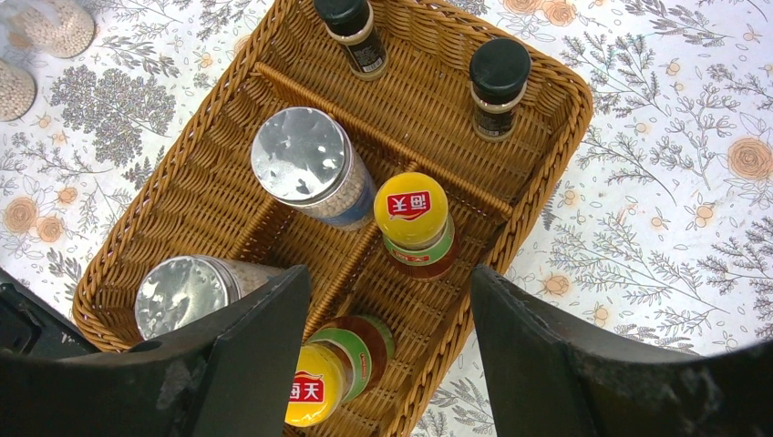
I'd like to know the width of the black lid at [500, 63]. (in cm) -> Roughly 4.0 centimetres
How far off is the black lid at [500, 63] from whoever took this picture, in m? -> Roughly 0.266 metres
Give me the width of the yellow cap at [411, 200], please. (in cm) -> Roughly 3.3 centimetres
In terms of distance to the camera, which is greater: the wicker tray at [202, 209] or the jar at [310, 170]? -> The wicker tray
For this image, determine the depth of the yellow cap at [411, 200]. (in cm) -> Roughly 17.4 centimetres
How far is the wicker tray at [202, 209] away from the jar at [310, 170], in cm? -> Roughly 21.5 centimetres
